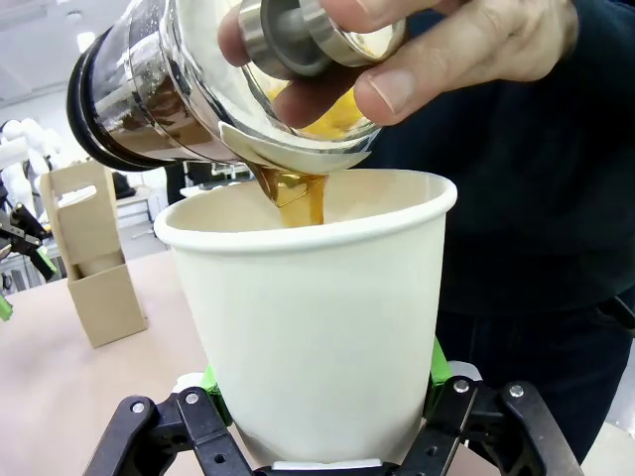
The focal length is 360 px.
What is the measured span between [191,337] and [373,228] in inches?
15.18

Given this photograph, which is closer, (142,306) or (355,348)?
(355,348)

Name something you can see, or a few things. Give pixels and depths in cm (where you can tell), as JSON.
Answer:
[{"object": "white paper cup", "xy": [318, 328], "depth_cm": 7.2}, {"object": "dark brown drink", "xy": [298, 193]}]

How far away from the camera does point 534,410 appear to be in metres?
0.079

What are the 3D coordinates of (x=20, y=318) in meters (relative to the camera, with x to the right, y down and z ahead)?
(-0.519, 0.128, 0.468)

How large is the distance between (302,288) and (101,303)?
41.5 centimetres

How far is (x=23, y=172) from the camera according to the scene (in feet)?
5.106

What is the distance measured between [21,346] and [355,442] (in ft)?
1.766

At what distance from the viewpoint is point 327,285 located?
0.068 metres

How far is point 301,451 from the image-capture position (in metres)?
0.088

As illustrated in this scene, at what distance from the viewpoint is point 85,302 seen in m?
0.373

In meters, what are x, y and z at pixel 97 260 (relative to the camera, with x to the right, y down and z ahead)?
(-0.319, 0.021, 0.459)

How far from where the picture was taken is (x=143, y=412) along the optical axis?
8.7 cm

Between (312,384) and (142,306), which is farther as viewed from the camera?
(142,306)

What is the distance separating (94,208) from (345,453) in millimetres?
483

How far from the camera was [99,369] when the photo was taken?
34.0 centimetres

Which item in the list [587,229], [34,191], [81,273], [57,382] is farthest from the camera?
[34,191]

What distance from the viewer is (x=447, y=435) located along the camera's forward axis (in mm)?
79
